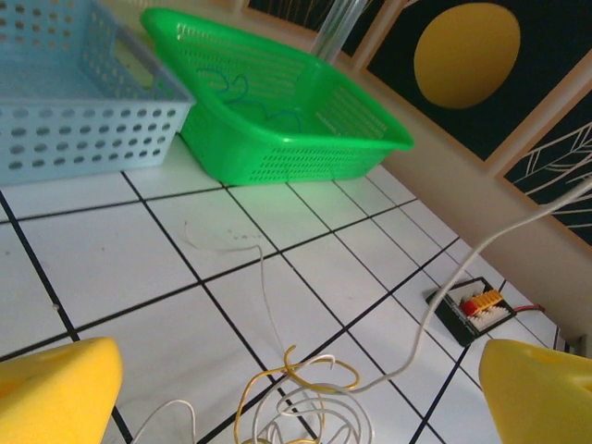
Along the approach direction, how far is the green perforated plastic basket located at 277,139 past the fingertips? 0.274m
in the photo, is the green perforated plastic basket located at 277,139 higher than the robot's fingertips yes
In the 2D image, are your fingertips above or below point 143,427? above
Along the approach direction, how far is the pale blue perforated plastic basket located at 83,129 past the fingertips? 0.215m
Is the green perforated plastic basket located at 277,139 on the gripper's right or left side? left
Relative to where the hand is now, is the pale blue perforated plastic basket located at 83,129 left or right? left
